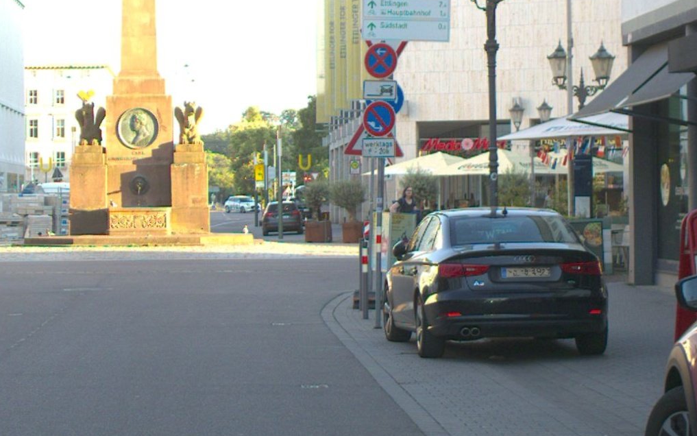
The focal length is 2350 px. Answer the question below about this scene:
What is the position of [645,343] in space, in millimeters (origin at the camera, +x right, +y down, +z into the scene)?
(3029, 1268, 24173)

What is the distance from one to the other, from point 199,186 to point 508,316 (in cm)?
3974

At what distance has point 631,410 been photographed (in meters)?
16.9

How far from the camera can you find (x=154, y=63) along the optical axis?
6142 cm

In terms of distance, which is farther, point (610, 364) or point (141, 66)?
point (141, 66)

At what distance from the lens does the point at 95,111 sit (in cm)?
6150

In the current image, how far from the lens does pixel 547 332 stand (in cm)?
2141

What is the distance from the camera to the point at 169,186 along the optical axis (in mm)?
60974

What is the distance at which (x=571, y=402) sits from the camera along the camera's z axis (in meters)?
17.9

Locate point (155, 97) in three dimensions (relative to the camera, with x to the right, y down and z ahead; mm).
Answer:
(-5020, -3131, 61080)

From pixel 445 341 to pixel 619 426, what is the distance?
6078mm

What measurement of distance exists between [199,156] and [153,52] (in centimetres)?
308

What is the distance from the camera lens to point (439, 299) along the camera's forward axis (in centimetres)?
2236

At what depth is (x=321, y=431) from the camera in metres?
15.2

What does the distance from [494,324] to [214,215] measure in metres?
39.5

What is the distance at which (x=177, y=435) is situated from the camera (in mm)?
14863

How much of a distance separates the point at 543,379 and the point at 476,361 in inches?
62.3

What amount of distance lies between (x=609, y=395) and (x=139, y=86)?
4365 centimetres

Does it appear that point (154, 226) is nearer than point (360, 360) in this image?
No

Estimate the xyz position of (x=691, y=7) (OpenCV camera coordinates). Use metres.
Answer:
(5.03, -3.06, 34.83)
